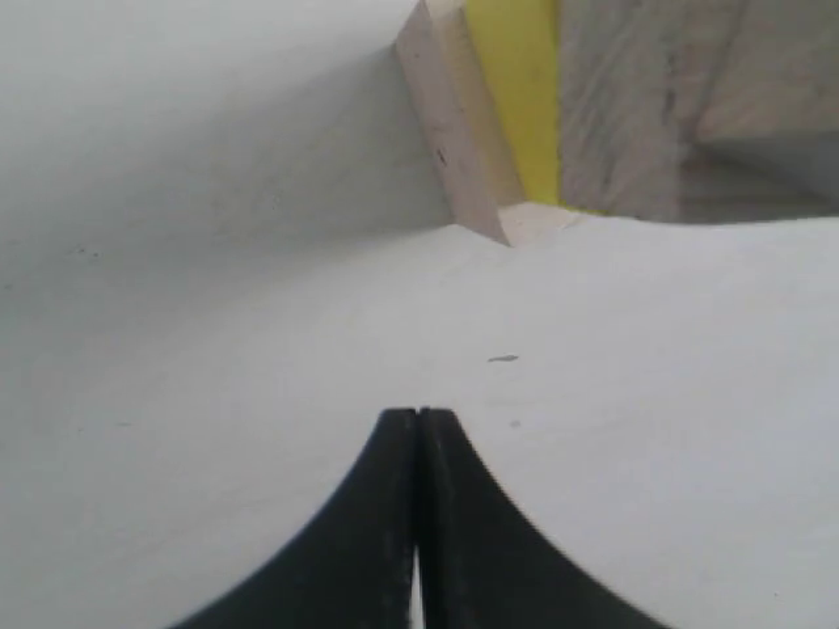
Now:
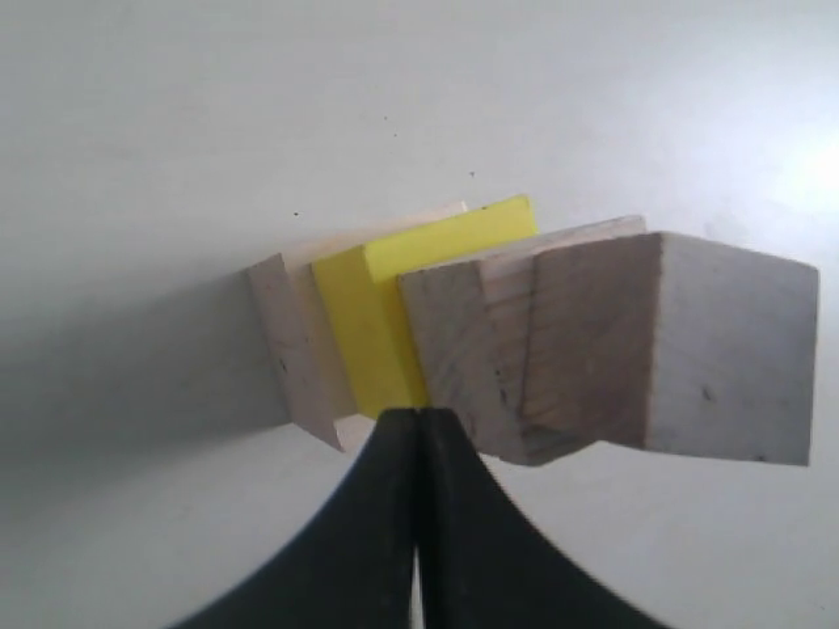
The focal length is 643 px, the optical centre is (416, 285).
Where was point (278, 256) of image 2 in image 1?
[422, 4]
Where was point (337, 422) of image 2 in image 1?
[502, 211]
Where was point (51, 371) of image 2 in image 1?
[207, 168]
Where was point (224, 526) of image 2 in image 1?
[392, 327]
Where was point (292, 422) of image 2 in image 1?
[455, 223]
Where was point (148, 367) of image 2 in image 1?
[301, 163]
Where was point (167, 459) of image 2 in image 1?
[329, 259]
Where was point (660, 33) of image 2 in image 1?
out of view
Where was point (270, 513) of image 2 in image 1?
[438, 316]
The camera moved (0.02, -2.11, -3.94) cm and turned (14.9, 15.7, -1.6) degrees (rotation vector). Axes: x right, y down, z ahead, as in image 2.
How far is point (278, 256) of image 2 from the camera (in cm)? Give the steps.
Match in image 1: (422, 4)
Lens distortion: small
Without the rotation = (422, 4) rotated by (-14.9, -15.7, 1.6) degrees = (253, 179)
Parallax in y = 179 - 256 = -77 px
Pixels from centre = 179 - 285 = -106 px
Depth = (focal length * move down - pixels from centre * move ahead) / parallax = (643 * (-2.11) - (-106) * (-3.94)) / (-77) = (-1356.73 - 417.64) / (-77) = -1774.37 / (-77) = 23.0 cm
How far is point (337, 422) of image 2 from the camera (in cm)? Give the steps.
Match in image 1: (502, 211)
Lens distortion: small
Without the rotation = (502, 211) rotated by (-14.9, -15.7, 1.6) degrees = (323, 380)
Parallax in y = 380 - 422 = -42 px
Pixels from centre = 380 - 285 = 95 px
Depth = (focal length * move down - pixels from centre * move ahead) / parallax = (643 * (-2.11) - 95 * (-3.94)) / (-42) = (-1356.73 - (-374.3)) / (-42) = -982.43 / (-42) = 23.4 cm
